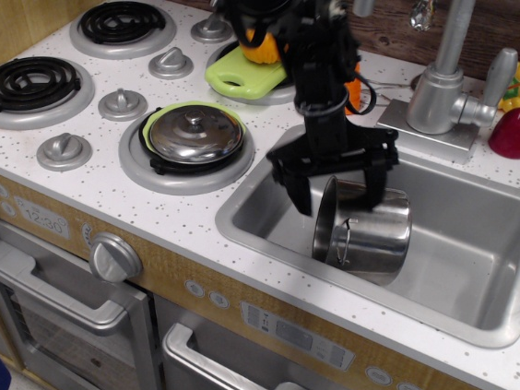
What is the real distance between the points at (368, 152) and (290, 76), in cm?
9.9
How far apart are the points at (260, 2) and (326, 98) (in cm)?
13.2
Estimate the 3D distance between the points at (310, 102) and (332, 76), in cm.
3.0
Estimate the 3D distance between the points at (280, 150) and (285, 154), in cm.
0.7
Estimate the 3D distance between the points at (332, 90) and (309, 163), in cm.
8.5
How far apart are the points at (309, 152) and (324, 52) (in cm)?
8.3
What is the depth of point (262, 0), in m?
0.28
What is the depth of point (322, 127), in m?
0.42
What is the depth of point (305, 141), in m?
0.46
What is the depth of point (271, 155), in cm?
45.9
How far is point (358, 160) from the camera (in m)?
0.46
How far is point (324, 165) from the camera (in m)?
0.46
